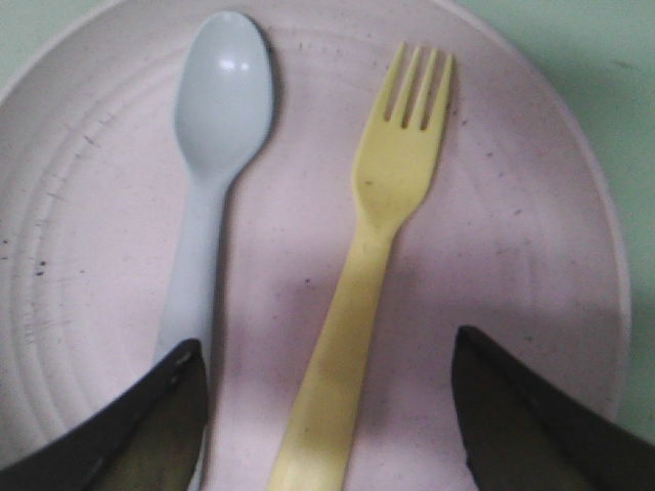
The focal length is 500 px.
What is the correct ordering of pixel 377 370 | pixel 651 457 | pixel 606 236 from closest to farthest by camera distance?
pixel 651 457
pixel 606 236
pixel 377 370

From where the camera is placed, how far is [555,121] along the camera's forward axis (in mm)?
147

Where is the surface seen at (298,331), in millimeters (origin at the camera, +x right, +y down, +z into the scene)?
(-9, 33, 170)

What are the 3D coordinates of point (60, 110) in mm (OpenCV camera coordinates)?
(-87, -41, 169)

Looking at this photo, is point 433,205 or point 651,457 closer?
point 651,457

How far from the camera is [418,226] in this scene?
0.168 meters

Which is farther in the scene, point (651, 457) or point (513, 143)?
point (513, 143)

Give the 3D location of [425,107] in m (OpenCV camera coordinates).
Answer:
(0.033, -0.041, 0.165)

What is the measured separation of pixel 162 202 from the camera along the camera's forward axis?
17.6cm

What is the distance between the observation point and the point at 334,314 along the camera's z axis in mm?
159

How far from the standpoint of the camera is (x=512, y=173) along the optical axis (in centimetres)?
16.4

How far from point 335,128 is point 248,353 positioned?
82 mm

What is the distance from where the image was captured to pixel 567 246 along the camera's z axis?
5.96 inches

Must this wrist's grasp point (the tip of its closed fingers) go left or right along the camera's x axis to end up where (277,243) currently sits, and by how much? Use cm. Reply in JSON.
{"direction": "left", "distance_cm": 1.9}

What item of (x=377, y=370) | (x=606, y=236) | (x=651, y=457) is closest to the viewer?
(x=651, y=457)

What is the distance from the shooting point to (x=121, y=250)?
0.576ft

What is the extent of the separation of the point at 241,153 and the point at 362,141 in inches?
1.60

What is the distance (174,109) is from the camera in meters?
0.174

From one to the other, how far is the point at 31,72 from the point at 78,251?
0.194ft

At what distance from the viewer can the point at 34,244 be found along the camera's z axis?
170 mm

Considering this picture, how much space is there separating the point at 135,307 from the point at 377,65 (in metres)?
0.116

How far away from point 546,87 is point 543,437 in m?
0.106

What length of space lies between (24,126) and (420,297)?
0.139 meters

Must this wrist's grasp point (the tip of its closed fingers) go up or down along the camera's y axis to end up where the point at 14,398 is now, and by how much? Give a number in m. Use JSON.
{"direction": "down", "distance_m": 0.020}

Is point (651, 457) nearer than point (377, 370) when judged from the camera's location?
Yes

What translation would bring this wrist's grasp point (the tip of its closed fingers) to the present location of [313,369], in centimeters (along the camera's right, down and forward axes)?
(-0.6, 1.1, 4.1)

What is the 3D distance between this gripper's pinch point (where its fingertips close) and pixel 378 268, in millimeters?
49
